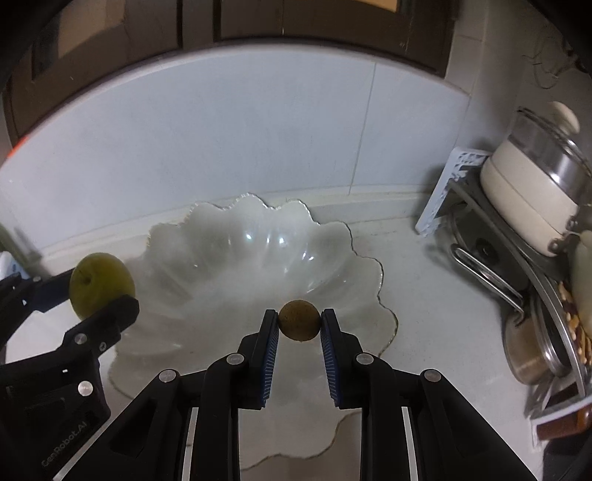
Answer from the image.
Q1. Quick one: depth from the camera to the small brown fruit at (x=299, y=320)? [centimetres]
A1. 11.2 centimetres, roughly.

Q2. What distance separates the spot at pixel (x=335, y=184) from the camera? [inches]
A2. Its depth is about 12.3 inches.

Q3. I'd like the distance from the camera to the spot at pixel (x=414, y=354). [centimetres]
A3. About 23.0 centimetres from the camera.

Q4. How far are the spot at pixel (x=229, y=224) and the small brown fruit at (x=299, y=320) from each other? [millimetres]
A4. The distance is about 199 millimetres.

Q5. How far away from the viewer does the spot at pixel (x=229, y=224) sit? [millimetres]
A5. Roughly 277 millimetres.

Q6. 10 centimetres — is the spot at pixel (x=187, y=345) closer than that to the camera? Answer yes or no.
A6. No

